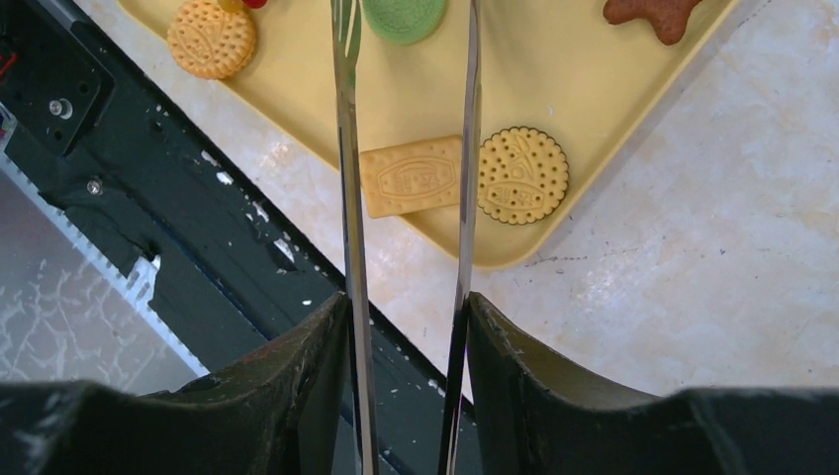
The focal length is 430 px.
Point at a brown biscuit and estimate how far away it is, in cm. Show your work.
Location: (412, 170)
Endpoints: (362, 186), (459, 169)
Apparent size = √((459 - 362)² + (186 - 169)²) = 98 px
Actual size ≈ 5.2 cm
Distance = focal length × actual size / apparent size = 430 × 5.2 / 98 = 22.8 cm
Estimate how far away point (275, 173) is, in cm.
26.4
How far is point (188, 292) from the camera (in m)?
0.288
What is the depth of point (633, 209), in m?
0.218
